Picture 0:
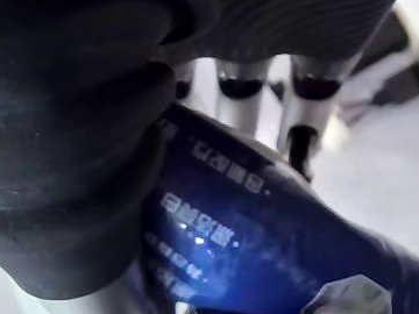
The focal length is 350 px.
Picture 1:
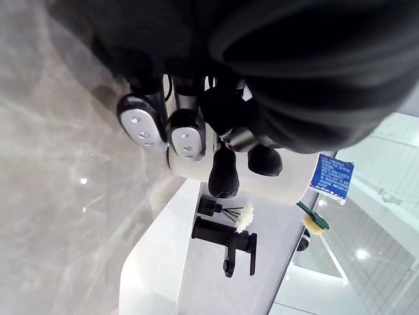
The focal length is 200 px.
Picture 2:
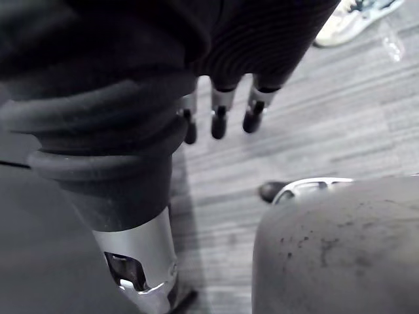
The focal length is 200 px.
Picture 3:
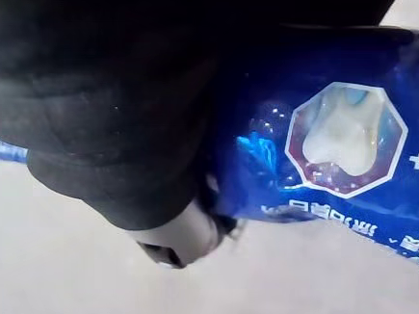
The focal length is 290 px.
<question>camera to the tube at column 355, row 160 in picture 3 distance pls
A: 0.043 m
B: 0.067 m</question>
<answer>B</answer>
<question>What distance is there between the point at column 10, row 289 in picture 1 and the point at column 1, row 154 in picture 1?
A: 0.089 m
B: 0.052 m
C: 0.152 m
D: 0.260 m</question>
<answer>B</answer>
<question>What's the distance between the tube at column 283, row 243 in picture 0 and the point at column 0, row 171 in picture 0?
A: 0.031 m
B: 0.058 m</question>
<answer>B</answer>
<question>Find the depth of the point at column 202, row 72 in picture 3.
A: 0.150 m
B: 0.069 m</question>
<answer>B</answer>
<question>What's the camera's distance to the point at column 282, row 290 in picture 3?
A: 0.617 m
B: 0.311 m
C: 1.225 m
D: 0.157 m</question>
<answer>A</answer>
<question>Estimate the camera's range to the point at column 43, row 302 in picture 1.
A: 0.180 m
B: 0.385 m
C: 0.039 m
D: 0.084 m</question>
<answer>D</answer>
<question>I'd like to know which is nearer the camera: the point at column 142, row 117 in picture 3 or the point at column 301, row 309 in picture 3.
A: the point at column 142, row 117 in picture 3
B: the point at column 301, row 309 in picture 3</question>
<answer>A</answer>
